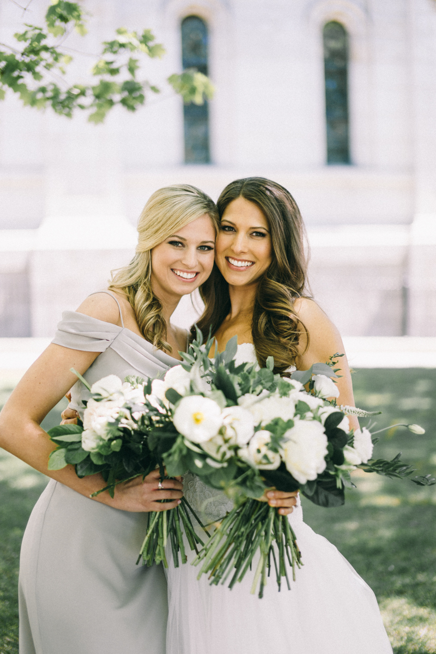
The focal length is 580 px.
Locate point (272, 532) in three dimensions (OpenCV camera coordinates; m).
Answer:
(0.19, 0.71, 2.02)

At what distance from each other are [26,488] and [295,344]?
14.7 ft

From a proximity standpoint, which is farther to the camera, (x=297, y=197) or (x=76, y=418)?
(x=297, y=197)

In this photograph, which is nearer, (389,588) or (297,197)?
(389,588)

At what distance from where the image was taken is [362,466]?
1.91m

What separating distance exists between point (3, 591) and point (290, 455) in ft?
12.7

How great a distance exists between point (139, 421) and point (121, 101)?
129 inches

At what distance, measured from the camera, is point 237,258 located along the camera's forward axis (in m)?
3.06

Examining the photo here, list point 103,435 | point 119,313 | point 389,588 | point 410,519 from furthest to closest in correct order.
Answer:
point 410,519
point 389,588
point 119,313
point 103,435

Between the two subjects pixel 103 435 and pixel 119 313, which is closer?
pixel 103 435

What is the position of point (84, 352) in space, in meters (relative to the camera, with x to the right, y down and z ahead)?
(-0.55, 0.11, 2.40)

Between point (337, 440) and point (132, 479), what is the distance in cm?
83

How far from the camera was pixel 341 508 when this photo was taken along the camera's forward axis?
6.09 metres

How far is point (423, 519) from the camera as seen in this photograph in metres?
5.81

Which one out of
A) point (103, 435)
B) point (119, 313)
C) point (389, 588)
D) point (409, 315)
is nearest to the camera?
point (103, 435)

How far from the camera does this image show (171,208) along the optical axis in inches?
109

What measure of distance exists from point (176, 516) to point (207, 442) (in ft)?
2.15

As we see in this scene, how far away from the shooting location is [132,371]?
96.2 inches

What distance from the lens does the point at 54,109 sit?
4.53 m

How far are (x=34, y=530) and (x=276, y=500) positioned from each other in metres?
1.18

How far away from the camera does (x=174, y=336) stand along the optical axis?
306 cm

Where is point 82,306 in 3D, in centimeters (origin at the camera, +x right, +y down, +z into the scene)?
(-58, -9, 250)

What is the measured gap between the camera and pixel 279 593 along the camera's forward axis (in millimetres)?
2277
